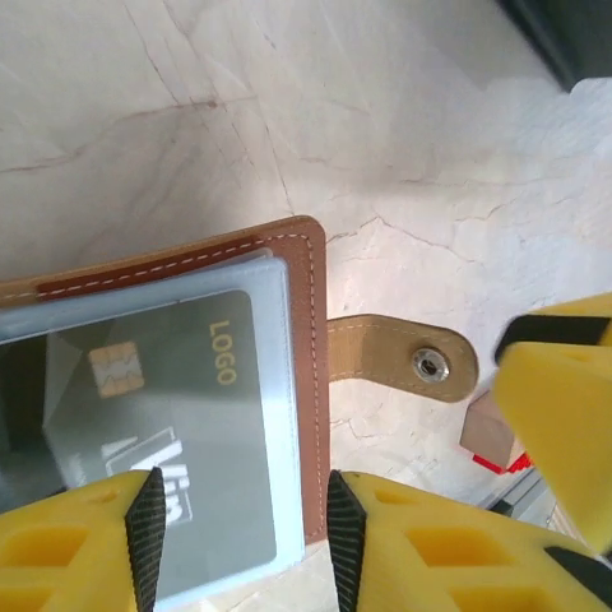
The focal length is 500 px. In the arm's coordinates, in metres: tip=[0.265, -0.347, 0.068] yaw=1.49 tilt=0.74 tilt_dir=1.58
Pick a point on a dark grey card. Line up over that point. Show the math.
Dark grey card: pixel (185, 381)
Where the gripper would land: (182, 446)
Offset right in the image ≈ 0.002 m
Offset up in the image ≈ 0.016 m
Image right, in the arm's axes = (cos(yaw), sin(yaw)) = (cos(1.49), sin(1.49)) = (0.081, 0.997)
Image up, in the arm's axes = (-sin(yaw), cos(yaw)) = (-0.997, 0.081)
Move = offset right × image right + offset up × image up = 0.002 × (0.081, 0.997) + 0.016 × (-0.997, 0.081) = (-0.016, 0.003) m
Goal = tip + move = (0.265, -0.347) + (-0.016, 0.003) = (0.249, -0.344) m
Length of the move = √((-0.016)² + 0.003²) = 0.016 m
Lined up already (within 0.02 m)? 0.016 < 0.02, so yes
